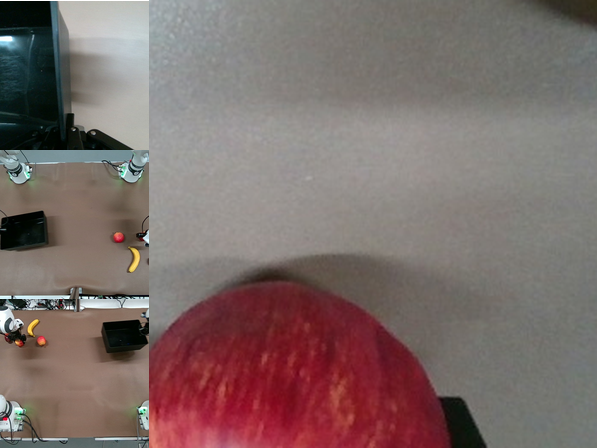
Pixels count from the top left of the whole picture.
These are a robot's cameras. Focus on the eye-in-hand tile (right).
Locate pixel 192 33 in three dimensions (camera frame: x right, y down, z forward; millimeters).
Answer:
(-40, -43, 144)

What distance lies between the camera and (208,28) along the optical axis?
14.3cm

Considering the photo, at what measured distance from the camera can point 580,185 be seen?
0.512 ft

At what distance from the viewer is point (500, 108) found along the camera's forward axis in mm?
150

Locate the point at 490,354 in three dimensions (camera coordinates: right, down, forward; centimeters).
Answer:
(2.9, 3.2, 16.9)

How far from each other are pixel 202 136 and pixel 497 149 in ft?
0.222

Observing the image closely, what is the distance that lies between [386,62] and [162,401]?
0.084m

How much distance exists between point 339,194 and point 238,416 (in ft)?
0.203

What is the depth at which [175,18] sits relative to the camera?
142 mm

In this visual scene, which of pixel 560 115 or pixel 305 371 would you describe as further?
pixel 560 115

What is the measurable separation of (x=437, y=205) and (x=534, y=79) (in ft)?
0.117

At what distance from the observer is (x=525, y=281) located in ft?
0.536

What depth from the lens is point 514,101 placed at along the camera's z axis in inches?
5.90

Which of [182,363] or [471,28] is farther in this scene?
[471,28]

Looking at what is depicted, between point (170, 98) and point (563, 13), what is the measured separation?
8.9cm

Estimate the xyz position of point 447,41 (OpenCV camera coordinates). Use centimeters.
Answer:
(1.6, -4.0, 14.5)

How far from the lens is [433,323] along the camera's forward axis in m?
0.166

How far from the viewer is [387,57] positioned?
146 mm

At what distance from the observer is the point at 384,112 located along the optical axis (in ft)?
0.491

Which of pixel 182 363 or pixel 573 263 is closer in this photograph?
pixel 182 363
